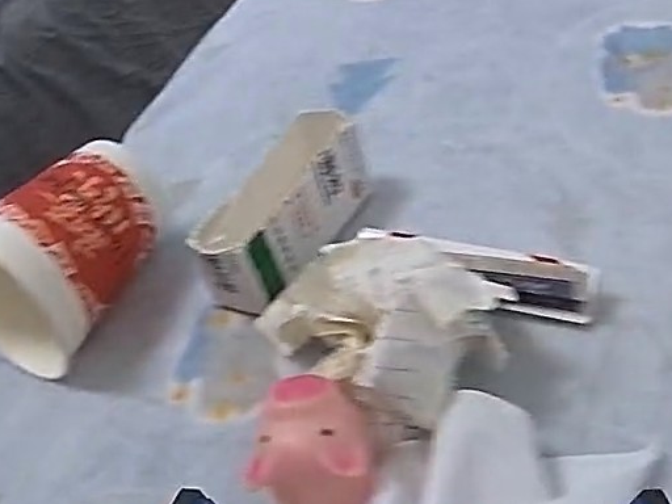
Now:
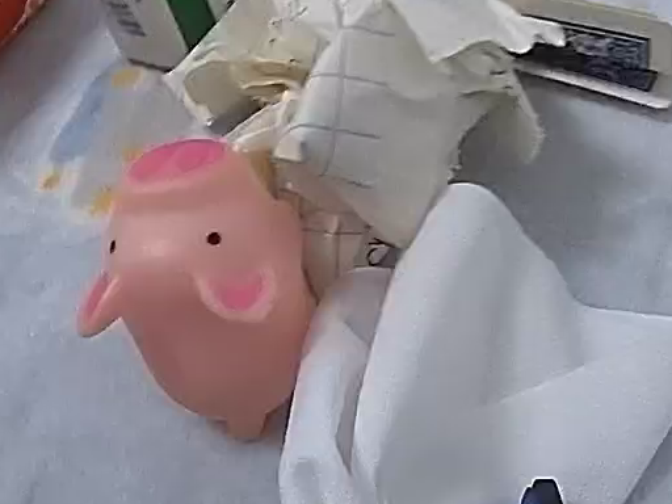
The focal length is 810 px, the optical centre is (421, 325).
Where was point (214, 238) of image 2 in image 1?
[326, 432]
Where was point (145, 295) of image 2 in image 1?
[287, 467]
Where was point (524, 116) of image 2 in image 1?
[494, 345]
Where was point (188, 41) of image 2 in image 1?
[268, 296]
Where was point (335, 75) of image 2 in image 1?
[387, 338]
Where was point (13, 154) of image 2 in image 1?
[145, 374]
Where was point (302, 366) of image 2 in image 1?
out of view
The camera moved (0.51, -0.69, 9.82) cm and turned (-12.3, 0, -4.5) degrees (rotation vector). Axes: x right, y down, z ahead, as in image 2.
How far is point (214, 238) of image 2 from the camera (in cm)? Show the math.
Same point in image 1: (326, 432)
Lens distortion: small
Corrected for the turn = (326, 432) rotated by (12.3, 0, 4.5) degrees = (325, 250)
Shift in x = 325 − 214 = 111 px
Pixels from centre = 325 − 421 = -96 px
Depth = (focal length × move right − pixels from centre × move ahead) ÷ shift = (810 × 0.51 − (-96) × 9.82) ÷ 111 = (413.1 − (-942.72)) ÷ 111 = 1355.82 ÷ 111 = 12.2 cm
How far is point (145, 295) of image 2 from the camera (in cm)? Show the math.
Same point in image 1: (287, 467)
Lens distortion: too large to triangulate
Depth by eye ≈ 11.7 cm
